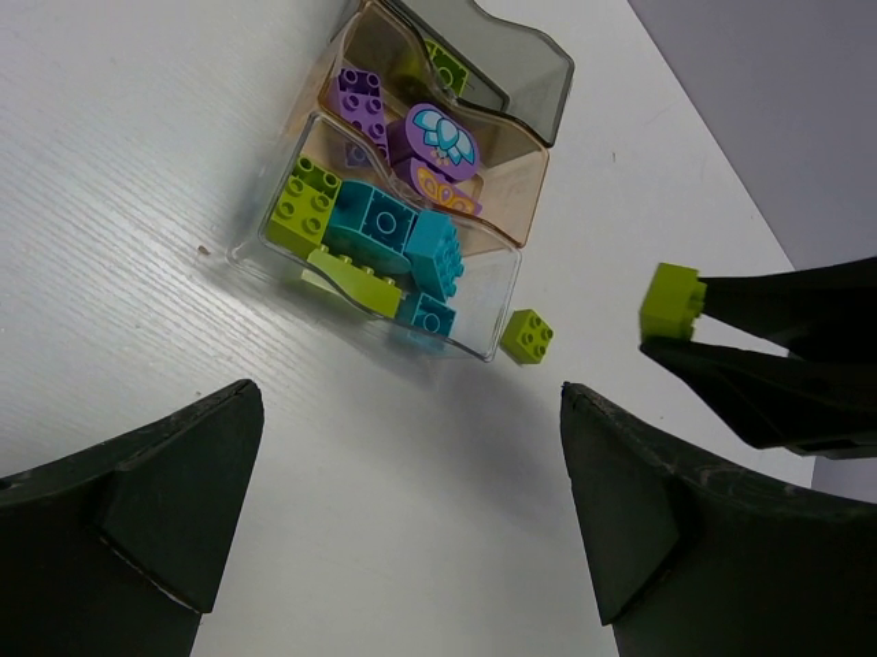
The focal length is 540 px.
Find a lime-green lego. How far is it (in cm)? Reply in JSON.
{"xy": [672, 308], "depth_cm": 25.7}
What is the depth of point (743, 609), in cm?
6.5
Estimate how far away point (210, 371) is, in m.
0.299
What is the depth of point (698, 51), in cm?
58.5
